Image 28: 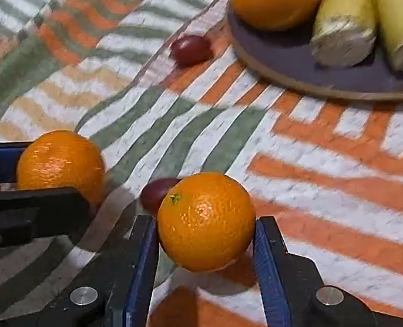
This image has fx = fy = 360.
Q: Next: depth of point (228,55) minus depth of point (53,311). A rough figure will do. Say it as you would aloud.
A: sixteen centimetres
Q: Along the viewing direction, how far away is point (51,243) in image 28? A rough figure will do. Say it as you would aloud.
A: sixteen centimetres
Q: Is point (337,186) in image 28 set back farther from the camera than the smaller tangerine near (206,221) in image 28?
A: yes
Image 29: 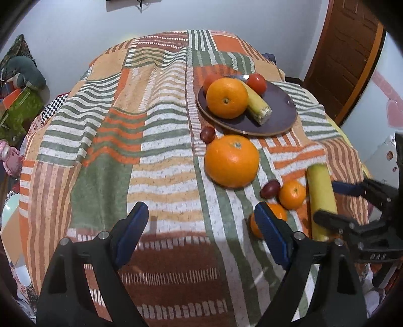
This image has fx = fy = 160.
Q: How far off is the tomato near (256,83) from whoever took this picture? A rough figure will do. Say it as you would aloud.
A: twenty-seven centimetres
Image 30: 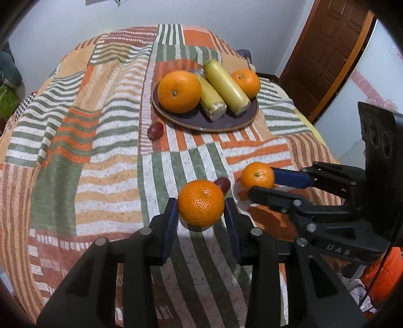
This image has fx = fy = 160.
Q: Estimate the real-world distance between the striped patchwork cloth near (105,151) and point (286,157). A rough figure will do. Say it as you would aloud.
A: twenty-seven centimetres
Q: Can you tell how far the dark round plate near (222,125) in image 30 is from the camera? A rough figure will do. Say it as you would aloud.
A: twenty-three centimetres
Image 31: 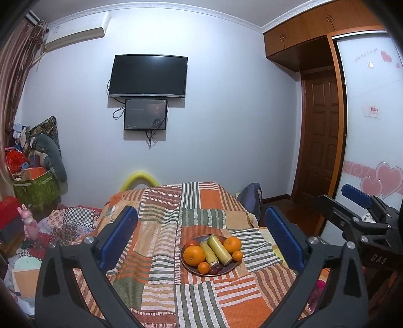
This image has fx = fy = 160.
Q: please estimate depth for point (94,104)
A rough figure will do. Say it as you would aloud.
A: one hundred fifteen centimetres
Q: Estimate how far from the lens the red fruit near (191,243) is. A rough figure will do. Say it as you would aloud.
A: forty-six centimetres
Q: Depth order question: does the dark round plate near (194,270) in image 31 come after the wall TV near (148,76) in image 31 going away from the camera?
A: no
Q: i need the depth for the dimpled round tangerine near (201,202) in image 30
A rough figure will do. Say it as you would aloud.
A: ten centimetres
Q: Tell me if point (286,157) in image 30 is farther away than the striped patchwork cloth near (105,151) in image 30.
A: yes
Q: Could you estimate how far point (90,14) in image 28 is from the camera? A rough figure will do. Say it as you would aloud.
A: thirty-one centimetres
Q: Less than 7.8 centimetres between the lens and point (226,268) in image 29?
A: no
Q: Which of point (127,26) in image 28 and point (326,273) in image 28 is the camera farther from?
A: point (127,26) in image 28
